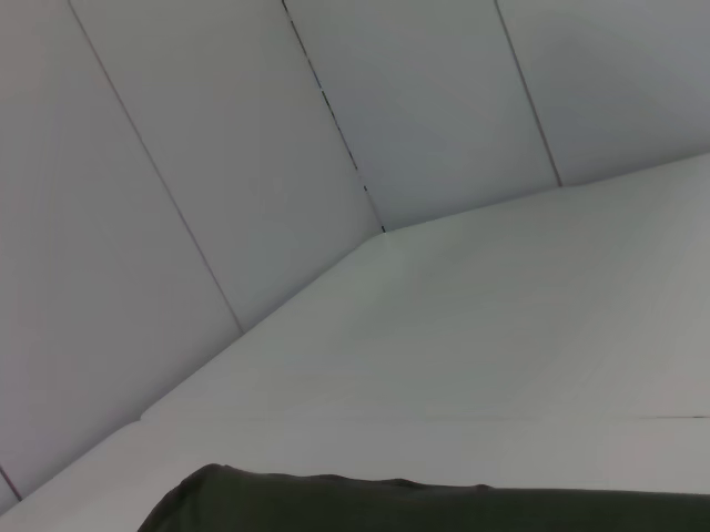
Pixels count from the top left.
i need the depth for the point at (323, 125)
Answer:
Around 123.7 centimetres.
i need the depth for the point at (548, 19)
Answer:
Around 91.8 centimetres.
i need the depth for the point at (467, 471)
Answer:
Around 45.8 centimetres.
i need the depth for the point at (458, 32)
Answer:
Around 100.8 centimetres.
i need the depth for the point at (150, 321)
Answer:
Around 96.3 centimetres.
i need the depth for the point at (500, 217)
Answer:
Around 103.0 centimetres.
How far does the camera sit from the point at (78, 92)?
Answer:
Around 93.3 centimetres.
